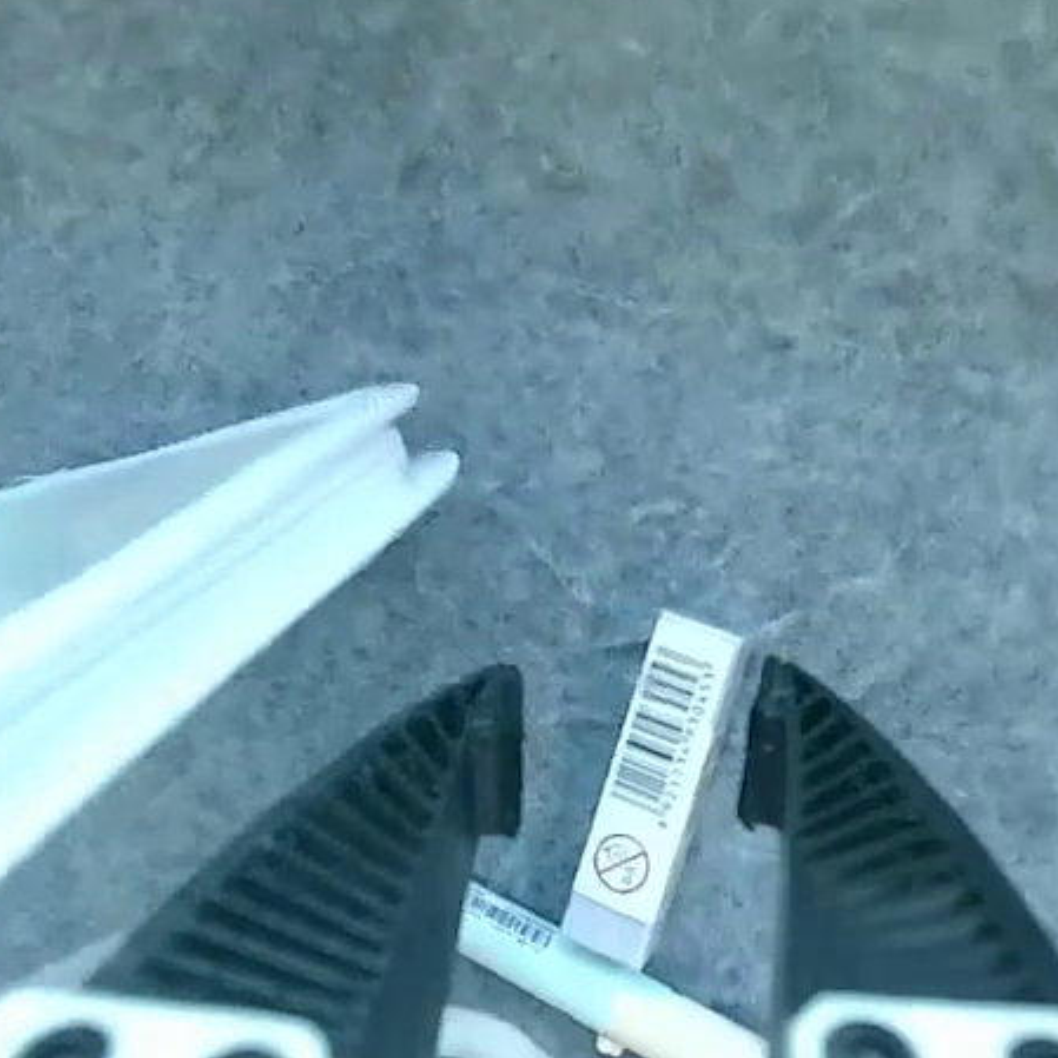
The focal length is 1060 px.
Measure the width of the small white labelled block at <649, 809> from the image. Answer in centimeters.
Somewhere near 1.6 centimeters.

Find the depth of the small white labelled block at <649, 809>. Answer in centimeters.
Close to 18.3 centimeters.

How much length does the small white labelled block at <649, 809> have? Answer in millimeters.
Approximately 59 millimeters.

